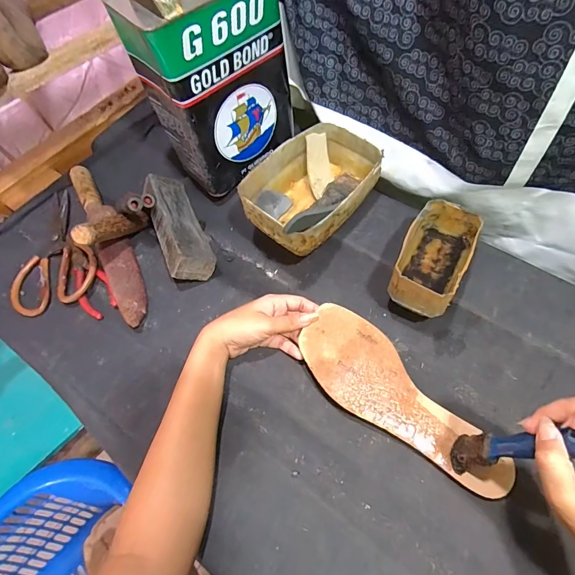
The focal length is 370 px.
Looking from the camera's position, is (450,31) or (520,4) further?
(450,31)

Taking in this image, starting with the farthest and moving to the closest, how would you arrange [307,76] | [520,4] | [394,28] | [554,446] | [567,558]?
[307,76] > [394,28] > [520,4] > [567,558] > [554,446]

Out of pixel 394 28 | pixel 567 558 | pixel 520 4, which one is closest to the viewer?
pixel 567 558

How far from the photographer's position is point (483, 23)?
1.348 ft

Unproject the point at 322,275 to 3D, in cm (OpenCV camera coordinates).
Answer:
(4.9, -1.7, 51.1)

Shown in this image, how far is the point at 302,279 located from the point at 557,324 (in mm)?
313

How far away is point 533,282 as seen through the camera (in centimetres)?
43.3

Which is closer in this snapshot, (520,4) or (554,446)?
(554,446)

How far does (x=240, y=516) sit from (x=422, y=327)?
28.7 cm

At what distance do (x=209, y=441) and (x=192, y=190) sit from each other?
37.4 centimetres

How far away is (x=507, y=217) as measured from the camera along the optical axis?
2.060ft

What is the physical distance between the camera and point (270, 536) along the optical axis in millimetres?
353

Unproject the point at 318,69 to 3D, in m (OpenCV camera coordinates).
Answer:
(0.056, -0.383, 0.636)

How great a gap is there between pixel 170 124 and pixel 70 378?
33.6cm

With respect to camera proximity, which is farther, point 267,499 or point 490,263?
point 490,263

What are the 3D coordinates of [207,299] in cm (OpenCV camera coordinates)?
(-10.1, 1.4, 47.9)

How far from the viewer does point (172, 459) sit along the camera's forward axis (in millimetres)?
346

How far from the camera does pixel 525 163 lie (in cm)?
51.6

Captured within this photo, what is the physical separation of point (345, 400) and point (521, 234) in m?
0.513

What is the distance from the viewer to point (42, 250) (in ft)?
1.767

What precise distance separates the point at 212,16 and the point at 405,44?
11.88 inches

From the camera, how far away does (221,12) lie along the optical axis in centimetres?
37.5

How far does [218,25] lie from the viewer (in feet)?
1.250
